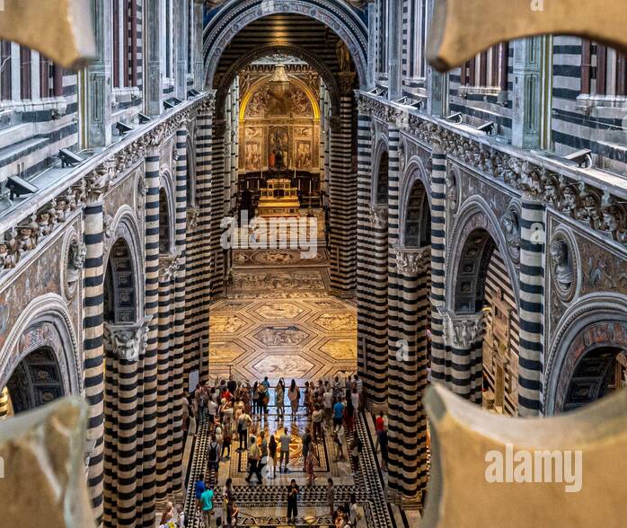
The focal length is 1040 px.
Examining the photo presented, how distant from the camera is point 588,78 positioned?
10.4 meters

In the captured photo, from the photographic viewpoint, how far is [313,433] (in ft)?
73.3

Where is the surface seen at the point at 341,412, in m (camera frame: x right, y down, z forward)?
(0.64, 3.39, 23.65)

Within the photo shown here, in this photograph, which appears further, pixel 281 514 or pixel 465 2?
pixel 281 514

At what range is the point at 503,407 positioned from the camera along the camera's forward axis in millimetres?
19218

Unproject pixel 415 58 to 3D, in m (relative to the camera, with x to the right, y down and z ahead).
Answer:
(2.16, -4.37, 22.25)

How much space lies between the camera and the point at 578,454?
149cm

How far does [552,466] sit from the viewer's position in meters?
1.48

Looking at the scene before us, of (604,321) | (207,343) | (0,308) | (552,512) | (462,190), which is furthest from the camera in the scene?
(207,343)

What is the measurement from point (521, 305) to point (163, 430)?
8321mm

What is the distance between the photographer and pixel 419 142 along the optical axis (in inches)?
777

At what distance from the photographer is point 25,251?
864cm

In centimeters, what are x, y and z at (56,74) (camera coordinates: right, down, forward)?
(-275, -202, 1099)

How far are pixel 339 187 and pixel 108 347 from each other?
21243 mm

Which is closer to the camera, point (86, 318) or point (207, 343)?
point (86, 318)

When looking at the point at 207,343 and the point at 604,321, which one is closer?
the point at 604,321

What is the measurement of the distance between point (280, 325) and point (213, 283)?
14.3 ft

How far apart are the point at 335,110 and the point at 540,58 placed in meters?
25.6

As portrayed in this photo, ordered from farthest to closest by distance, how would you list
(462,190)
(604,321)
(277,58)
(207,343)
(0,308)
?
(277,58)
(207,343)
(462,190)
(604,321)
(0,308)

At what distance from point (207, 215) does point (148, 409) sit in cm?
1367

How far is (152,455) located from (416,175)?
25.5 ft

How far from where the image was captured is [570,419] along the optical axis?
1577 millimetres

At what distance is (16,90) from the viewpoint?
9.36m
